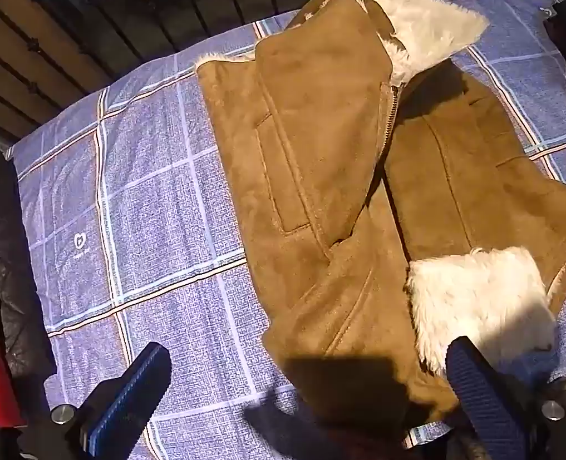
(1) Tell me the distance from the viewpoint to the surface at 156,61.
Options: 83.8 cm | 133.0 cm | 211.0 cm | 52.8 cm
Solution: 52.8 cm
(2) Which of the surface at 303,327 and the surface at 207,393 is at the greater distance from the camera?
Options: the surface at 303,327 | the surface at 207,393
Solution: the surface at 207,393
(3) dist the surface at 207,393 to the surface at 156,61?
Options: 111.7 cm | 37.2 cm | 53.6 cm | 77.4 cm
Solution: 53.6 cm
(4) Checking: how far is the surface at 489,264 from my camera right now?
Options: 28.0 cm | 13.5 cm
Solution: 28.0 cm
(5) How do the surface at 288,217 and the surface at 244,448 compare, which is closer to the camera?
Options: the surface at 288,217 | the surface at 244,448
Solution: the surface at 288,217
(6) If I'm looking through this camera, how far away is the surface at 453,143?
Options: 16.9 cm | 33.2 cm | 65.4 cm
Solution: 33.2 cm
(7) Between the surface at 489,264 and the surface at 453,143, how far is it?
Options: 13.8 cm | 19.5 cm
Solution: 13.8 cm
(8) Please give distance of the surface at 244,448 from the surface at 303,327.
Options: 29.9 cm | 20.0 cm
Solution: 20.0 cm
